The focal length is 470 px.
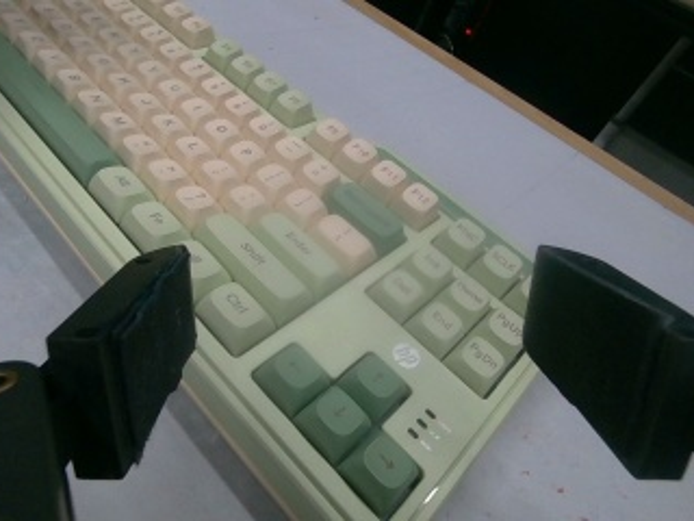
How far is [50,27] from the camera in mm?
234

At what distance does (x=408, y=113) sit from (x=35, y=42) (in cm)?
24.5

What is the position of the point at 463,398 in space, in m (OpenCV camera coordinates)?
(0.039, 0.047, 0.164)

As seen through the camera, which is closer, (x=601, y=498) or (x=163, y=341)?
(x=163, y=341)

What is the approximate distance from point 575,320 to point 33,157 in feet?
0.66

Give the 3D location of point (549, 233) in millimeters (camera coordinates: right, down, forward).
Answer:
(129, -17, 309)

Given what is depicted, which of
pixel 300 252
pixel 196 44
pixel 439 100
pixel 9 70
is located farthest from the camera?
pixel 439 100

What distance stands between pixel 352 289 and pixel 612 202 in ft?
0.91

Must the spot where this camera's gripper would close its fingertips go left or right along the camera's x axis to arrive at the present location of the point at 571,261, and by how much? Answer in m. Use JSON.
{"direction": "right", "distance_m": 0.039}

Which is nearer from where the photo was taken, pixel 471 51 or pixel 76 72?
pixel 76 72

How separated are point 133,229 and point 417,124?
24.6cm

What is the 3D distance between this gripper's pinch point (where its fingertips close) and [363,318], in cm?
6.3

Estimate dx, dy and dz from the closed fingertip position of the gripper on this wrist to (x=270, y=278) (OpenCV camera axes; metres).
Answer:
(-0.030, 0.000, 0.053)

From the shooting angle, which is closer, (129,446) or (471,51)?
(129,446)

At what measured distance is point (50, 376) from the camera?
0.06 meters

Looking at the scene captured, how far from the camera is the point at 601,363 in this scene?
81mm

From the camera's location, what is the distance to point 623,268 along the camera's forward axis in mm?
309

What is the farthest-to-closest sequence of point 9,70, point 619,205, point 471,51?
point 471,51 > point 619,205 > point 9,70

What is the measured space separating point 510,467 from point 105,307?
0.538ft

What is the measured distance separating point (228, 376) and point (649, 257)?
0.31m

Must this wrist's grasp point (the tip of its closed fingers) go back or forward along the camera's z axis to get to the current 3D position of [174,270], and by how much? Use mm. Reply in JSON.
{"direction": "back", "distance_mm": 26}

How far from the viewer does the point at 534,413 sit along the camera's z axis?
20.3 cm

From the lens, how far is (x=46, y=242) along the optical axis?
180 mm

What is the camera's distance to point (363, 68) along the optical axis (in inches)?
15.66

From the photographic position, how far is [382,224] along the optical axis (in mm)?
199

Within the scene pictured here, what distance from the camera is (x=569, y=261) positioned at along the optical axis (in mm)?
90

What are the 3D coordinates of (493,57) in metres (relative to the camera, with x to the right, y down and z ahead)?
(0.550, -0.767, 1.806)
